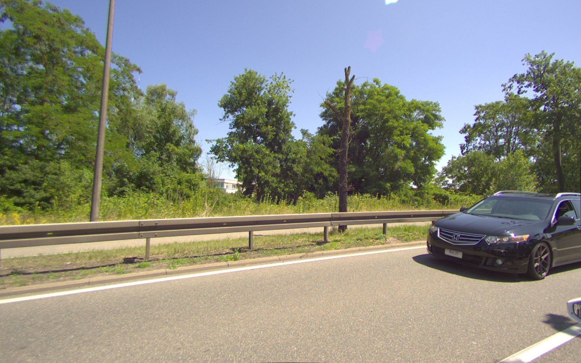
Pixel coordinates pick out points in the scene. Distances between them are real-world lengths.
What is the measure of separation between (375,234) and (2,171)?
55.0 feet

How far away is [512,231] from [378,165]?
19.6 metres

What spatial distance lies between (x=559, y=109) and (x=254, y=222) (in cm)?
1579

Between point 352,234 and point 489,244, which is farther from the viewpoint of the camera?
point 352,234

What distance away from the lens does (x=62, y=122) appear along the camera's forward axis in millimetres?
15046

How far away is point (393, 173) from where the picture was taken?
87.9 ft

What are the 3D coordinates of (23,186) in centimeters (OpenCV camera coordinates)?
(-1205, 14, 1335)

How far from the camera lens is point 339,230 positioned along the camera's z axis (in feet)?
27.0

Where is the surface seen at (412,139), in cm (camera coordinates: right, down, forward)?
(1144, -400, 2837)

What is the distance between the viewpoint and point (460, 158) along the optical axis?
3100 cm

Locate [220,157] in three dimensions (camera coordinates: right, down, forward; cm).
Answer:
(-467, -160, 1920)

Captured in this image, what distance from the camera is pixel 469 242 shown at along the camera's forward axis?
5.60 m

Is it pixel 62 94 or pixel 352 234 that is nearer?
pixel 352 234

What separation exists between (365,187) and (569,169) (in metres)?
15.5

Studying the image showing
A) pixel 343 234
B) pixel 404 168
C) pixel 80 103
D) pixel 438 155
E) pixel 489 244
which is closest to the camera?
pixel 489 244

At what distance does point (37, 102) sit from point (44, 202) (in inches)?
309

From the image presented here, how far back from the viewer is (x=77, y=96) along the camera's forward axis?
16889 mm

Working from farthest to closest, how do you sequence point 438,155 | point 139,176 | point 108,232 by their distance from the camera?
point 438,155 > point 139,176 > point 108,232

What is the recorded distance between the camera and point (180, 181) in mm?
15562

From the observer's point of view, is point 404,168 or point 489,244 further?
point 404,168

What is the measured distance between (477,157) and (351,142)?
14.3 m

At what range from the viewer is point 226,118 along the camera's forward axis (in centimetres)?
2273

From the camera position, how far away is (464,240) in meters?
5.77
